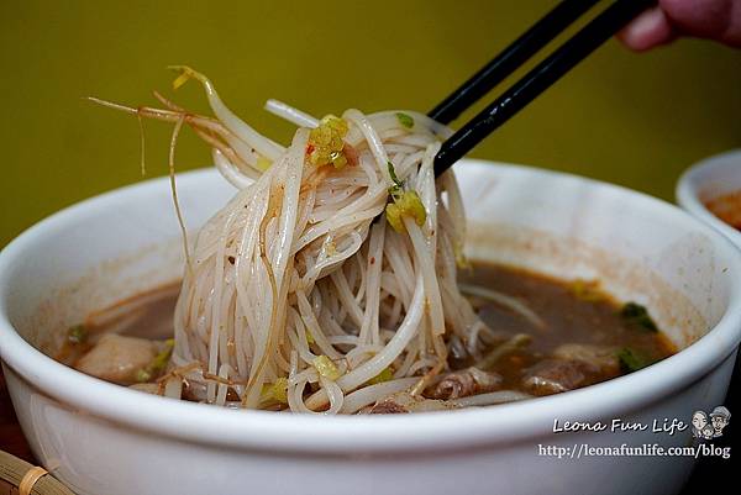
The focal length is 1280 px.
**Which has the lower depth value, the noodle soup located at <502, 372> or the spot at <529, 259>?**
It looks like the noodle soup located at <502, 372> is nearer.

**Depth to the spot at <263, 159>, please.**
Approximately 29.7 cm.

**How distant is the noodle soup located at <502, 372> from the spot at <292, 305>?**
About 5.6 cm.

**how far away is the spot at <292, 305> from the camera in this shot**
It's 28.6 cm away.

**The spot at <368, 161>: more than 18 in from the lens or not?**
no

